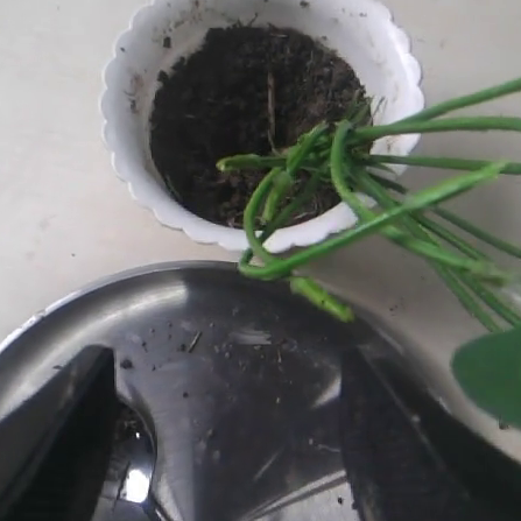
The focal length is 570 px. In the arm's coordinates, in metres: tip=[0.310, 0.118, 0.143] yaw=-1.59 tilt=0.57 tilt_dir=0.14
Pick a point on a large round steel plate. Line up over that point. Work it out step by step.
Large round steel plate: pixel (246, 316)
Where the gripper would land: (256, 368)
Gap right in the picture ≈ -0.004 m
Gap up in the picture ≈ 0.024 m
Picture right, in the arm's axes = (cos(yaw), sin(yaw)) = (cos(-1.59), sin(-1.59)) = (-0.019, -1.000)
Picture up, in the arm's axes = (-sin(yaw), cos(yaw)) = (1.000, -0.019)
Move = gap right × picture right + gap up × picture up = -0.004 × (-0.019, -1.000) + 0.024 × (1.000, -0.019) = (0.024, 0.004) m
Target = tip + move = (0.310, 0.118) + (0.024, 0.004) = (0.334, 0.122) m
Distance to move = √(0.024² + 0.004²) = 0.024 m
Lined up before moving (within 0.02 m)? 0.024 ≥ 0.02, so no
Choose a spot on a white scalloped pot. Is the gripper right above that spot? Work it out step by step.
White scalloped pot: pixel (127, 107)
Where the gripper would land: (256, 368)
Gap right in the picture ≈ -0.047 m
Gap up in the picture ≈ 0.098 m
Picture right, in the arm's axes = (cos(yaw), sin(yaw)) = (cos(-1.59), sin(-1.59)) = (-0.019, -1.000)
Picture up, in the arm's axes = (-sin(yaw), cos(yaw)) = (1.000, -0.019)
Move = gap right × picture right + gap up × picture up = -0.047 × (-0.019, -1.000) + 0.098 × (1.000, -0.019) = (0.099, 0.045) m
Target = tip + move = (0.310, 0.118) + (0.099, 0.045) = (0.409, 0.163) m
Distance to move = √(0.099² + 0.045²) = 0.109 m
Lined up (within 0.02 m)? 0.109 ≥ 0.02, so no
